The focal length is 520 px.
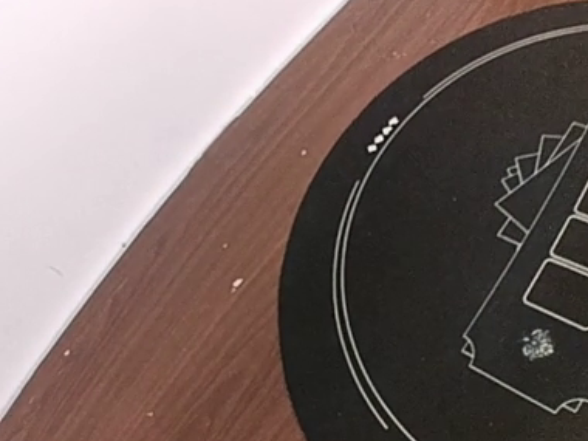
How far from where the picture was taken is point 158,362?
1.350ft

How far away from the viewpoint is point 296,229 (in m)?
0.420

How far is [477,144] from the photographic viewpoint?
1.234ft

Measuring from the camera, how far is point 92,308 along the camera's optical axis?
0.508 m

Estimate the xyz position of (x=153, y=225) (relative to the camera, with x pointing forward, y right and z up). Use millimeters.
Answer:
(535, -147, -4)

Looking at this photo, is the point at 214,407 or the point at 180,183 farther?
the point at 180,183

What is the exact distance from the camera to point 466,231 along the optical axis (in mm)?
335

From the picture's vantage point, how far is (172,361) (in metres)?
0.404

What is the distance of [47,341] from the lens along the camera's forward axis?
519 mm

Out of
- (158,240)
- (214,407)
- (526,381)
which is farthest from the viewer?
(158,240)

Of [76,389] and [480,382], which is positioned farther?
[76,389]

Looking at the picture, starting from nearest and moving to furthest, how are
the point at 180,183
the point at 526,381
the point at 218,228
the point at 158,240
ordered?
the point at 526,381 < the point at 218,228 < the point at 158,240 < the point at 180,183

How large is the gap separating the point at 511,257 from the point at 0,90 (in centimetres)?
45.9

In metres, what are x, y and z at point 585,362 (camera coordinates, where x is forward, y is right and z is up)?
(0.244, 0.158, -0.075)

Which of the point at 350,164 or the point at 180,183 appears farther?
the point at 180,183

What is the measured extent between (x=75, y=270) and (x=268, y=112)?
27.1 cm

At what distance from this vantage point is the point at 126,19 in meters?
0.492

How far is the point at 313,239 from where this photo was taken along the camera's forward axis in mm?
404

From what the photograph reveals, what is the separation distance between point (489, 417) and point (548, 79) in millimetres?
273

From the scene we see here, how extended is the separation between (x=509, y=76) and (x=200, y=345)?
0.337 m

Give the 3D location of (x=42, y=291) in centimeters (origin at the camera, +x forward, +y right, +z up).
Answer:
(51.7, -27.2, -7.3)

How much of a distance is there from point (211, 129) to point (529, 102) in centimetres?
34.8

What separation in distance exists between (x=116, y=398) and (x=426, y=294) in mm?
273
